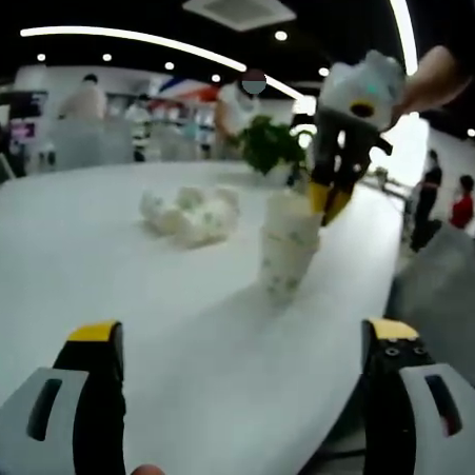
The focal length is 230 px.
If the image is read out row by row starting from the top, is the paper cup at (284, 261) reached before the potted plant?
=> no
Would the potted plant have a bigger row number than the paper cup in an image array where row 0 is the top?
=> no
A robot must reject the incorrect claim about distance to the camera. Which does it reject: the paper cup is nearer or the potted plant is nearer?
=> the potted plant is nearer
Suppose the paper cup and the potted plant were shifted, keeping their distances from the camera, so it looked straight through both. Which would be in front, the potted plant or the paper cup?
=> the paper cup
